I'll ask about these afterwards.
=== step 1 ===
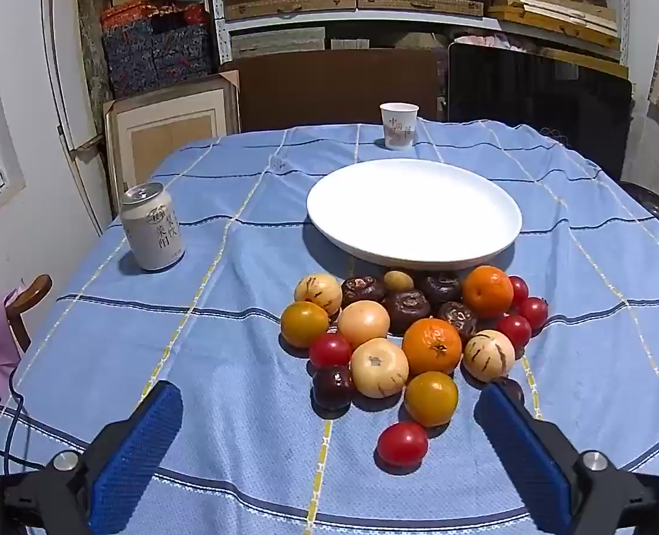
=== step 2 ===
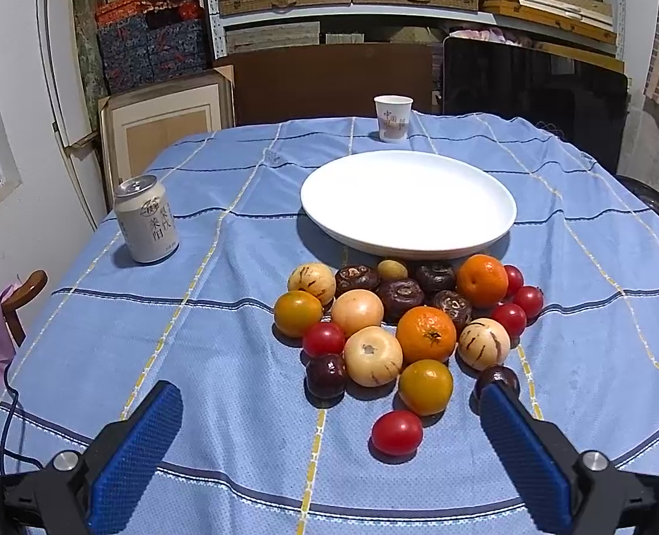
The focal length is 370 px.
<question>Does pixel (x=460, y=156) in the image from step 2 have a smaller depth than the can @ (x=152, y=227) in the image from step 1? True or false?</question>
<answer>False.</answer>
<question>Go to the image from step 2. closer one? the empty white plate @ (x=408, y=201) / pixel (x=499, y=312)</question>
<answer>Pixel (x=499, y=312).</answer>
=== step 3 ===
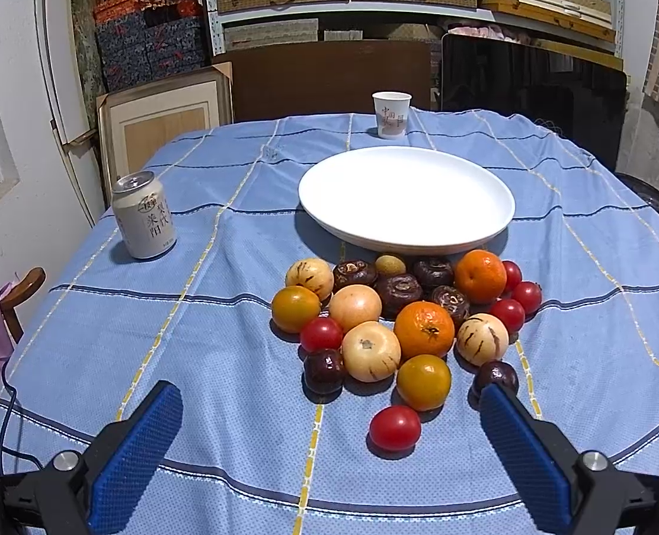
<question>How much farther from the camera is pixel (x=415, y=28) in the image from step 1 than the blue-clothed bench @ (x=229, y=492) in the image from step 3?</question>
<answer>111.4 cm.</answer>
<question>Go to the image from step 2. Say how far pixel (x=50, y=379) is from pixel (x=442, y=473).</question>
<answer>~33.7 cm.</answer>
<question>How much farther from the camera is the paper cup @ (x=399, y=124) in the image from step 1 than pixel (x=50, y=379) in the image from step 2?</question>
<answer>37.9 cm.</answer>
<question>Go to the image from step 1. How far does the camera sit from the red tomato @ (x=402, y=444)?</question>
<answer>~20.0 cm.</answer>
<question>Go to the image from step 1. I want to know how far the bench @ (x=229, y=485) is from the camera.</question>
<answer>~19.7 cm.</answer>
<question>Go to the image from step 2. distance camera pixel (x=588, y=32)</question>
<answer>~108.9 cm.</answer>
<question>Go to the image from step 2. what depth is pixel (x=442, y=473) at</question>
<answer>~19.3 cm.</answer>
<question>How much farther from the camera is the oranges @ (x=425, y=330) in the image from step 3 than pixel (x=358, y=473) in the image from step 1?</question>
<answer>4.1 cm.</answer>
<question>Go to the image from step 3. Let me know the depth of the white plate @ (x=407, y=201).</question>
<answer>~44.6 cm.</answer>
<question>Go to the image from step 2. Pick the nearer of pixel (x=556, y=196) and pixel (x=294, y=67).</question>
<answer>Pixel (x=556, y=196).</answer>
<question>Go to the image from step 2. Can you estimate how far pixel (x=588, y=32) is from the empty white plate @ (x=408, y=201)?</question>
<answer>~161.3 cm.</answer>
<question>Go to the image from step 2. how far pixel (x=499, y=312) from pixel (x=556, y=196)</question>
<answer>~29.7 cm.</answer>
